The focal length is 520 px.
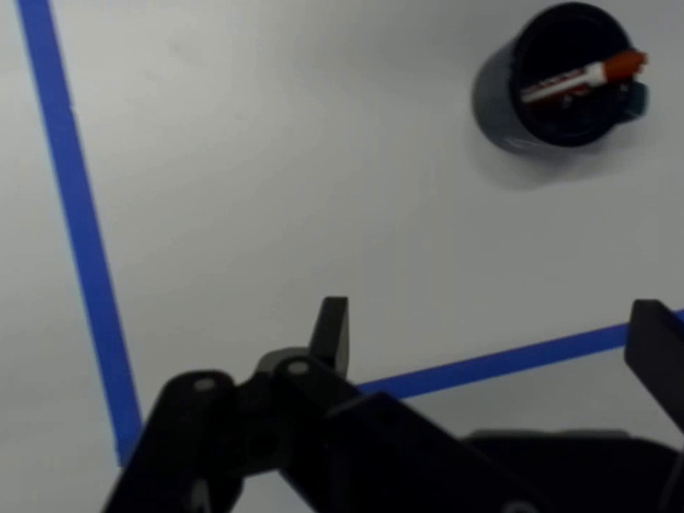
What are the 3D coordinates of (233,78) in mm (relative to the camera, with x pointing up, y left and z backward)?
(144, 87, -433)

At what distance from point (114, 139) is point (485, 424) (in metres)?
0.406

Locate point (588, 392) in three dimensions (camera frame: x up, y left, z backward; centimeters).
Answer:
(-13.3, -24.1, -49.2)

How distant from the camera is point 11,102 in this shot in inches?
16.63

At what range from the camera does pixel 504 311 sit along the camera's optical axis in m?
0.476

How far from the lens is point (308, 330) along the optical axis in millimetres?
460

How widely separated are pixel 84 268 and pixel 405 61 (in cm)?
31.3

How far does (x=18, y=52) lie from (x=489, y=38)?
1.227ft

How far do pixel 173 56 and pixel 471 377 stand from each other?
1.228 ft

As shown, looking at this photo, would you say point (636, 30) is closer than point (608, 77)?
No

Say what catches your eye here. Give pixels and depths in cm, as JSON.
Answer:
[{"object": "cup", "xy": [496, 100], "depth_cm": 39.3}]

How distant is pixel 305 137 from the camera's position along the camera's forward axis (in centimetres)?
44.3

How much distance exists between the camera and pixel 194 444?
93 millimetres

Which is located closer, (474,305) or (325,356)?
(325,356)

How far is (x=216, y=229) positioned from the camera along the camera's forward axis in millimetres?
444

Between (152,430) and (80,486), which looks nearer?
(152,430)

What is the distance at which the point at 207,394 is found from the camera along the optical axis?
107mm

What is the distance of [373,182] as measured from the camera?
1.483 ft
